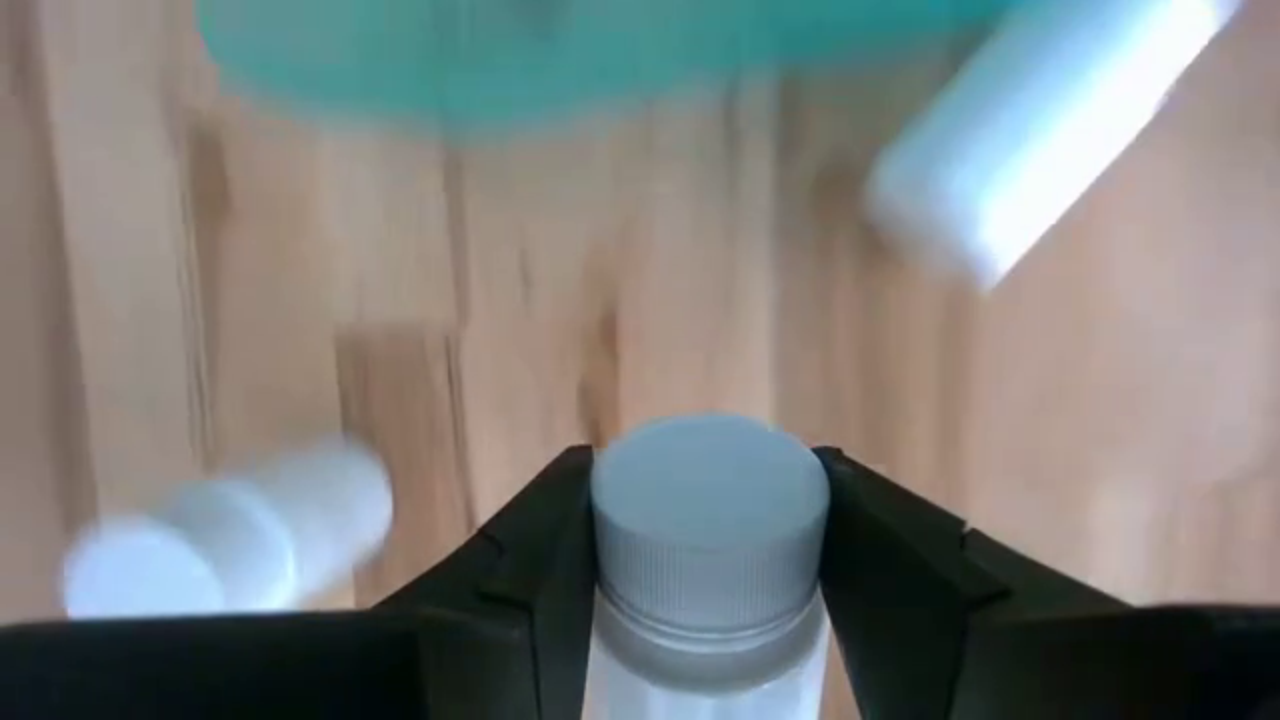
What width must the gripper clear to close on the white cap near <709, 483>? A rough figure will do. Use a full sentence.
Edge to edge, the white cap near <709, 483> spans 3 cm.

